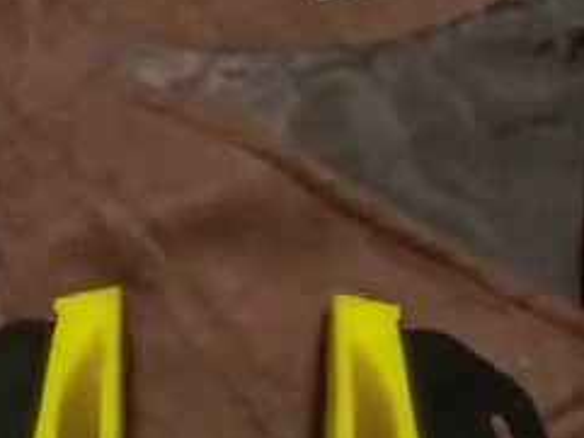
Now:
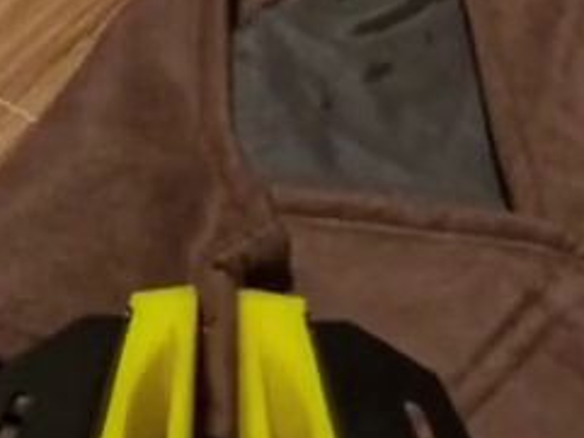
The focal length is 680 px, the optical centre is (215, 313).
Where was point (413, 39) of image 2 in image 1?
[543, 118]
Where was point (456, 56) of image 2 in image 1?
[569, 149]
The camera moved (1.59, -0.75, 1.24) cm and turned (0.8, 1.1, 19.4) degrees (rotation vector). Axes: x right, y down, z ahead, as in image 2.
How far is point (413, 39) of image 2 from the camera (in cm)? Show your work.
Match in image 1: (543, 118)
Lens distortion: too large to triangulate
Estimated depth ≈ 23.4 cm
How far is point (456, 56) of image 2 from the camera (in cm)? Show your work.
Match in image 1: (569, 149)
Lens distortion: too large to triangulate
Estimated depth ≈ 22.9 cm
